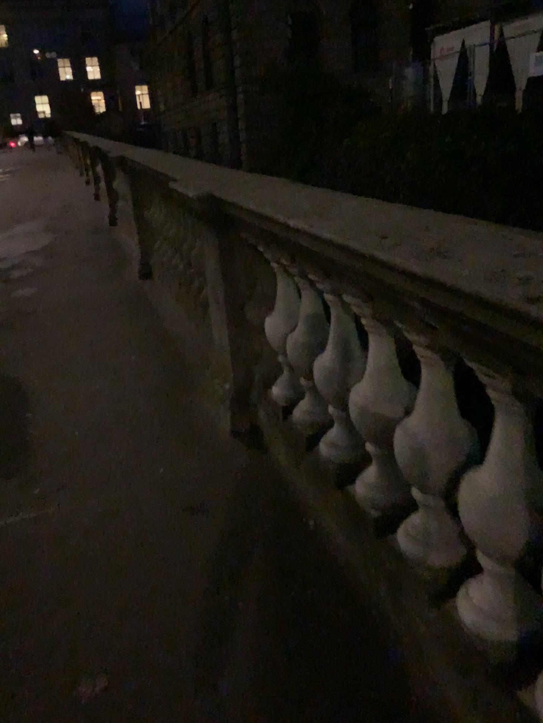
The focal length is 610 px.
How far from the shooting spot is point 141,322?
4.32 m

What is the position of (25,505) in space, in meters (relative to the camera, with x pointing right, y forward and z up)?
(-0.95, 2.35, -0.59)

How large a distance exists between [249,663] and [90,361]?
2474mm

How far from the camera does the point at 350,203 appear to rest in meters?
1.61

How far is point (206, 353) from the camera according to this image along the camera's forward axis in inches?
143

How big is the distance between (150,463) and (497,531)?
66.8 inches

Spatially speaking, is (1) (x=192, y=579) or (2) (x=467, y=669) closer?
(2) (x=467, y=669)

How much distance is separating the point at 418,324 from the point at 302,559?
1039 millimetres

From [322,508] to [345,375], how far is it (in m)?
0.54

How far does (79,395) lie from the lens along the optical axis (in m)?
3.26

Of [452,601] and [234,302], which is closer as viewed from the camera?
[452,601]

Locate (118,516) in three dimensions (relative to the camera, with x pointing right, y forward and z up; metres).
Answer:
(-0.55, 2.22, -0.60)

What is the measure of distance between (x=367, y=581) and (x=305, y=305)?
0.91 metres

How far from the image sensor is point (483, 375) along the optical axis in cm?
107

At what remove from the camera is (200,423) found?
9.39ft

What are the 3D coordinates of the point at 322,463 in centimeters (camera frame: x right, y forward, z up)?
(18, 203, -37)

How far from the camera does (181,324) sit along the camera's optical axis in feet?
13.5

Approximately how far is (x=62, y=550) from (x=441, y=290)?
168cm

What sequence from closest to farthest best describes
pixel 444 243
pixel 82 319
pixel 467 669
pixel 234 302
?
pixel 444 243 → pixel 467 669 → pixel 234 302 → pixel 82 319

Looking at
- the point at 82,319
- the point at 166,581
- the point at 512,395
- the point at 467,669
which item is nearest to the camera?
the point at 512,395

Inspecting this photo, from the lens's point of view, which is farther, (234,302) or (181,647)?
(234,302)

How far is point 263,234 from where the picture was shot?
205 centimetres

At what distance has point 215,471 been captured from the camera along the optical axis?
96.3 inches
